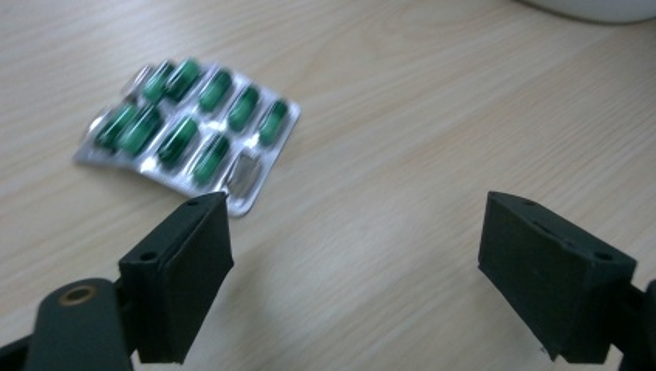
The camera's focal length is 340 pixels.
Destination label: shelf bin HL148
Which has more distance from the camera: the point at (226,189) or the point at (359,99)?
the point at (359,99)
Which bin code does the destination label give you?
Bin HL148
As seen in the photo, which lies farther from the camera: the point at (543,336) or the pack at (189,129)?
the pack at (189,129)
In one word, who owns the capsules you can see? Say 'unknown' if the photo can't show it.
Unknown
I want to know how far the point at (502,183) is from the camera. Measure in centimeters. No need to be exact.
13 centimetres
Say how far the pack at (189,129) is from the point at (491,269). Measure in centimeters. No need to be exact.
11 centimetres
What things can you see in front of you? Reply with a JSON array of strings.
["blister pack of green capsules", "light wood tabletop", "black gripper fingers", "pale object at the top right edge"]
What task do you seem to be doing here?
I seem to be reaching toward a blister pack of capsules, probably to pick it up.
